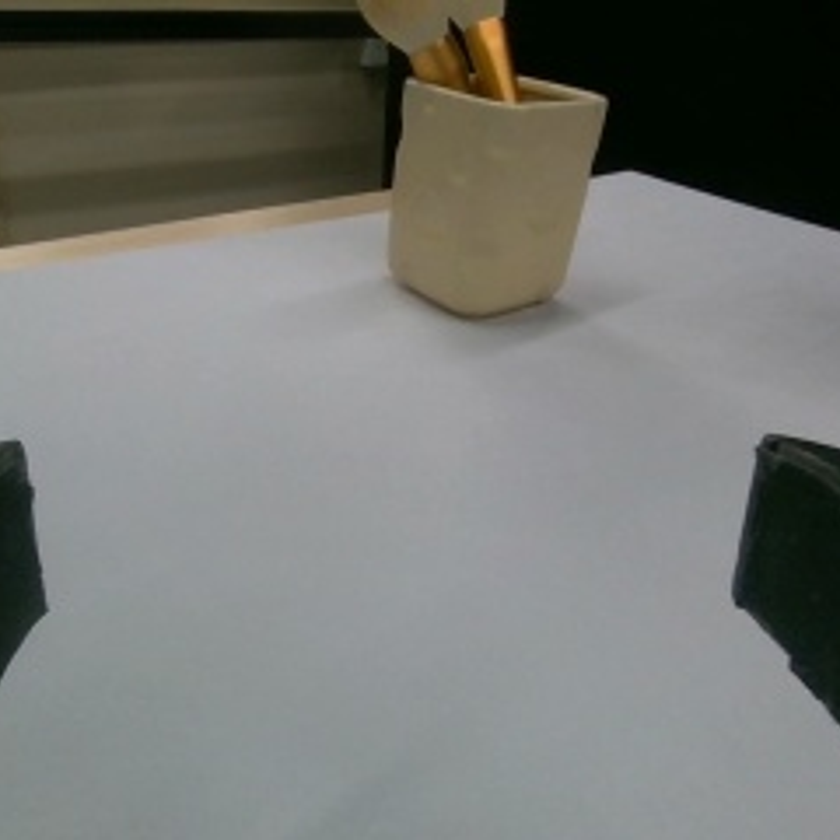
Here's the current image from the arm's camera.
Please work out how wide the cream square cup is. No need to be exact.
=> ~4 inches
